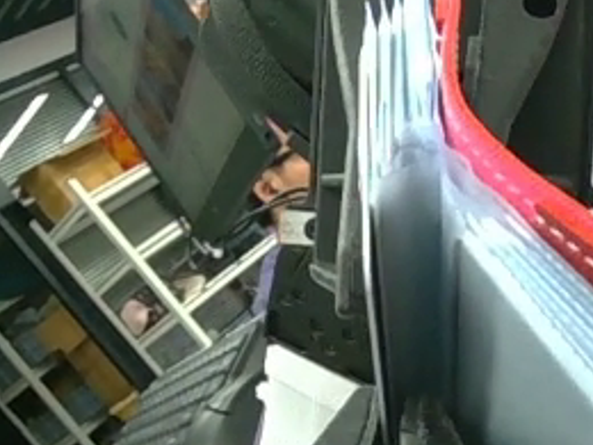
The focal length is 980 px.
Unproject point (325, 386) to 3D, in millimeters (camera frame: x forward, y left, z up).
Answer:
(370, -12, -62)

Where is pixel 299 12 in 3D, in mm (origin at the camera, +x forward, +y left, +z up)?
(324, -3, 67)

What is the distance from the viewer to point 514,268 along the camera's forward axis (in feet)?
0.356

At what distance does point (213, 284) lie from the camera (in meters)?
4.438

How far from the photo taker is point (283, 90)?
34.6 centimetres

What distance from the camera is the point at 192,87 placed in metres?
0.663

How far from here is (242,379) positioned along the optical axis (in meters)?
0.619

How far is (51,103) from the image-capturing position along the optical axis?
4.874m

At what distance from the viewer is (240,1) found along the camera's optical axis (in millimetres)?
333

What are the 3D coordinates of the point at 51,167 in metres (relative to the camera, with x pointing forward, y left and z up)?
(4.403, 1.022, 0.225)

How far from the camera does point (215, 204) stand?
0.779 m

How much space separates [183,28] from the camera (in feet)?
2.020

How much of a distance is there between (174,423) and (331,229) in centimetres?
53.6
